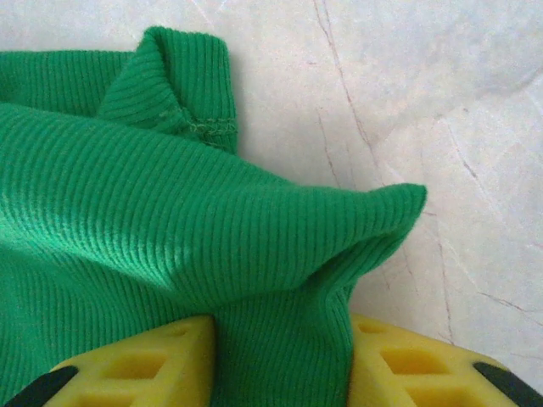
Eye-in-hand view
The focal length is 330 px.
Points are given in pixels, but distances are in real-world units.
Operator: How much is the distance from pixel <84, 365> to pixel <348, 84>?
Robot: Around 8.5 cm.
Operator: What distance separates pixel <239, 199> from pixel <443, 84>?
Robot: About 5.7 cm apart.
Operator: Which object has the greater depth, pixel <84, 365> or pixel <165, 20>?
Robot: Pixel <165, 20> is deeper.
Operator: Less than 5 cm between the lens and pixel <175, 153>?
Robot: No
